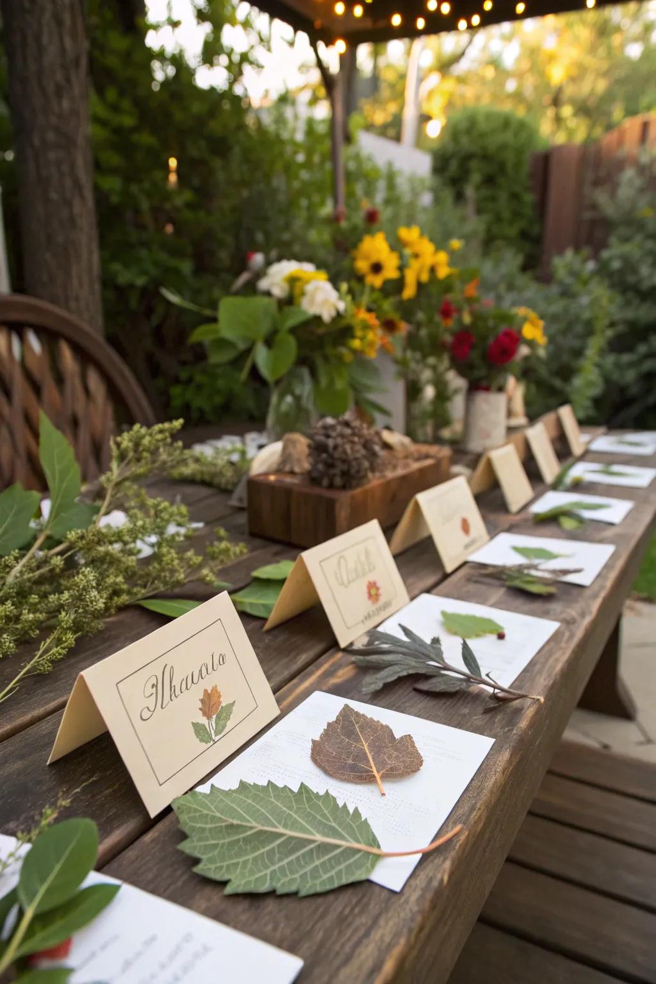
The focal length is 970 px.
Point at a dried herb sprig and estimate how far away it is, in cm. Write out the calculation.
Position in the image: (425, 664)
Endpoints: (348, 648), (541, 697)
Apparent span = √((541 - 348)² + (697 - 648)²) = 199 px
Physical span ≈ 12.3 cm
Depth = focal length · physical span / apparent span = 970 · 12.3 / 199 = 60.0 cm
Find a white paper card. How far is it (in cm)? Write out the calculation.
Position in the image: (402, 797)
Endpoints: (246, 750), (461, 794)
Apparent span = √((461 - 246)² + (794 - 750)²) = 219 px
Physical span ≈ 11.5 cm
Depth = focal length · physical span / apparent span = 970 · 11.5 / 219 = 50.9 cm
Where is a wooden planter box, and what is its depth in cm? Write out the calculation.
Position in the image: (334, 507)
Endpoints: (248, 519), (446, 477)
Apparent span = √((446 - 248)² + (519 - 477)²) = 202 px
Physical span ≈ 17.3 cm
Depth = focal length · physical span / apparent span = 970 · 17.3 / 202 = 83.1 cm
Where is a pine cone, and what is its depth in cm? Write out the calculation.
Position in the image: (343, 453)
Endpoints: (317, 484), (366, 424)
Apparent span = √((366 - 317)² + (484 - 424)²) = 77 px
Physical span ≈ 6.5 cm
Depth = focal length · physical span / apparent span = 970 · 6.5 / 77 = 81.9 cm
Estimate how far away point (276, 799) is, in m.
0.483
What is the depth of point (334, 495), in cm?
79.5
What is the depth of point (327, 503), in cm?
79.7
